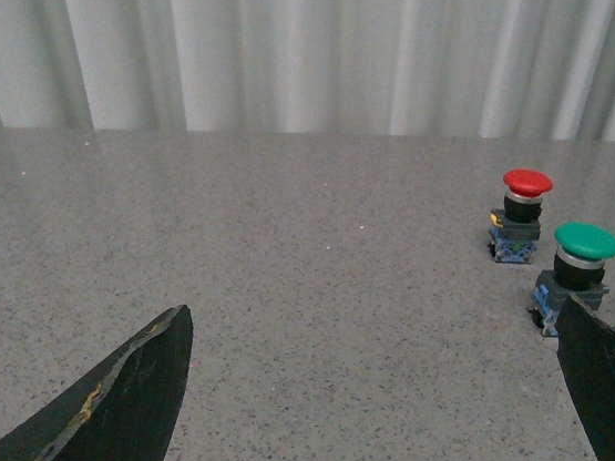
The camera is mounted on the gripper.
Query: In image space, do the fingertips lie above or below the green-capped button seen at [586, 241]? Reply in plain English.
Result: In the photo, the fingertips are below the green-capped button seen at [586, 241].
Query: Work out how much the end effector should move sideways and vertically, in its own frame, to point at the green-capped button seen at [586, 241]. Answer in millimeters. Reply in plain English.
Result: To line the gripper up with the green-capped button seen at [586, 241] in its own frame, it should move 156 millimeters right and 80 millimeters down.
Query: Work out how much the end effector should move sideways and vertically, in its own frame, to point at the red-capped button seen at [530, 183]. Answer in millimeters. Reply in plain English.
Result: The in-plane displacement from the gripper axis to the red-capped button seen at [530, 183] amounts to 154 millimeters right and 79 millimeters down.
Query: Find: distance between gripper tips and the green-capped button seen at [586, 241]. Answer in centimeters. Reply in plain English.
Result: Measured from the fingertips, the green-capped button seen at [586, 241] is 23.6 centimeters away.
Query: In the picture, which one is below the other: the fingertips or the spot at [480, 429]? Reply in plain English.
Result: The spot at [480, 429] appears below the fingertips in the picture.
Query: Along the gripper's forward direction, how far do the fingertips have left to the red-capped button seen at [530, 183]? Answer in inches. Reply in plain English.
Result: The gripper's remaining advance to be level with the red-capped button seen at [530, 183] is 9.5 inches.
